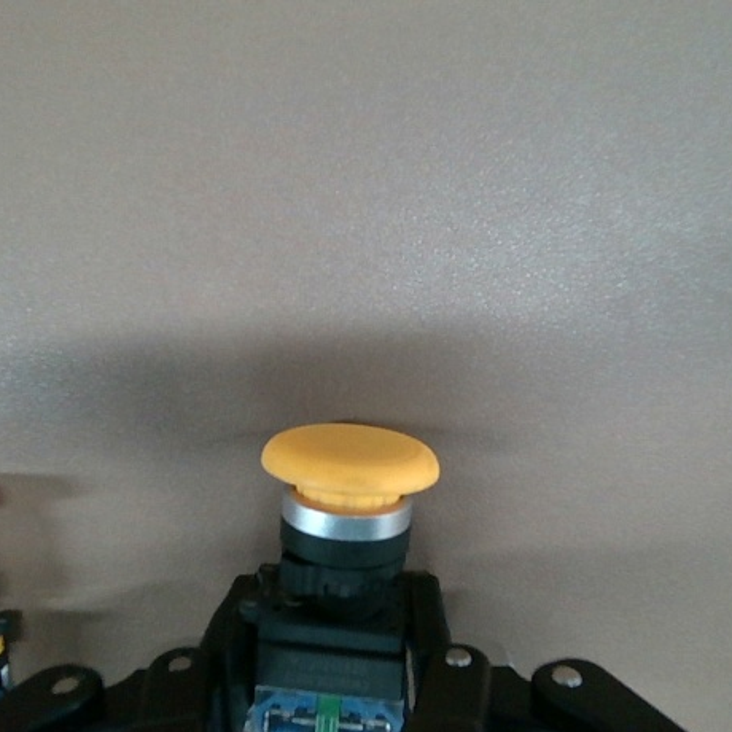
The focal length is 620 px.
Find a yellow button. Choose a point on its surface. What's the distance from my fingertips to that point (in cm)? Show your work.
Where the fingertips would meet: pixel (335, 608), depth ~ 16.4 cm
Yellow button: pixel (349, 468), depth ~ 13.3 cm
Forward = object depth - fingertip depth = 13.3 - 16.4 = -3.1 cm
Right of the fingertips ~ 0.5 cm
Down from the fingertips ~ -4.2 cm
Distance = sqrt(forward**2 + right**2 + down**2) = sqrt((-3.1)**2 + 0.5**2 + (-4.2)**2) = 5.2 cm
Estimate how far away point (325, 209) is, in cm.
15.0
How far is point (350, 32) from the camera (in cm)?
14.5
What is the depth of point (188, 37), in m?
0.146
